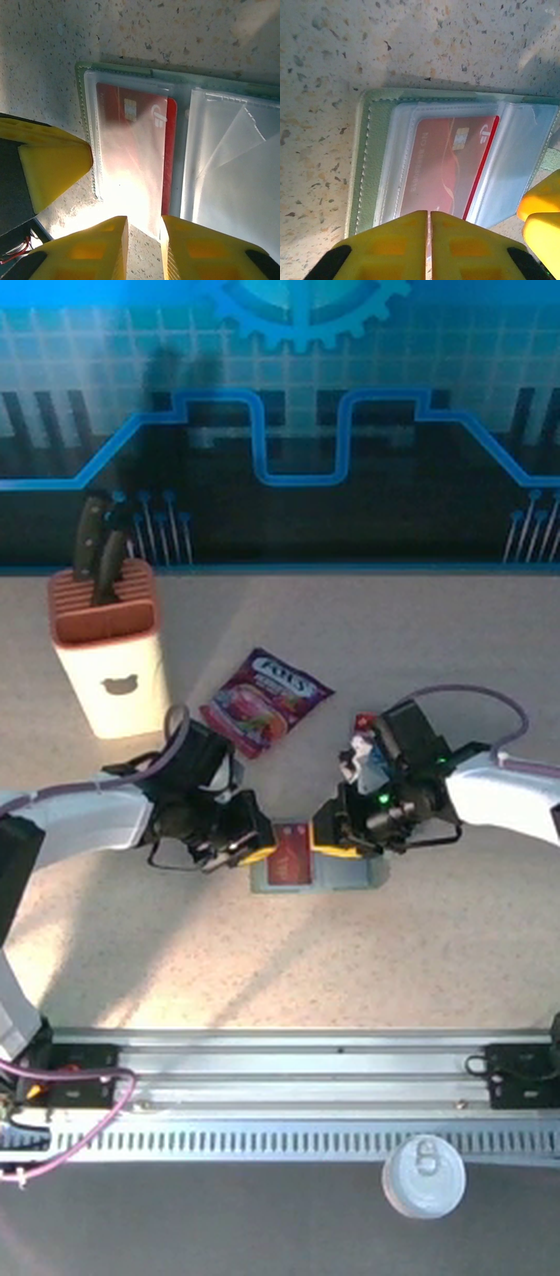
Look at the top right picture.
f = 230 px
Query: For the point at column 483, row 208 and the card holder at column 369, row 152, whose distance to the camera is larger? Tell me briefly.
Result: I think the point at column 483, row 208.
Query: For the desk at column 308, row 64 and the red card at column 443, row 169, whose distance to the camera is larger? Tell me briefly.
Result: I think the red card.
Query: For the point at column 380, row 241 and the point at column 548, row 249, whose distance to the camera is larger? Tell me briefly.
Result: I think the point at column 548, row 249.
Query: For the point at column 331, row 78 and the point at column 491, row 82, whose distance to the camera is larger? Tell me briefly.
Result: I think the point at column 491, row 82.
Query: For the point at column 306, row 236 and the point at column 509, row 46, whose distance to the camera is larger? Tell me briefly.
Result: I think the point at column 509, row 46.
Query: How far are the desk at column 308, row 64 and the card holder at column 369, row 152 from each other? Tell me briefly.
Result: approx 0.036 m
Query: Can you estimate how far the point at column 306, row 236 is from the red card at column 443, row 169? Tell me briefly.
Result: 0.064 m or so.
